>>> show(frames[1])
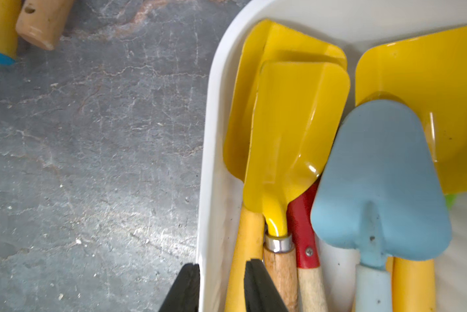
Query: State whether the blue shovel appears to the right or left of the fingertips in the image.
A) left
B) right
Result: B
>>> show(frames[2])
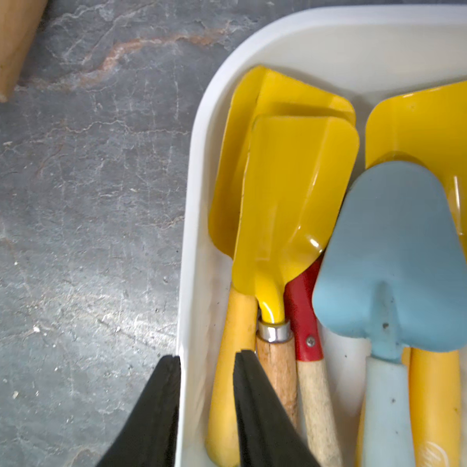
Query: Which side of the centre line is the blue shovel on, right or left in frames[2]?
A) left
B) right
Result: B
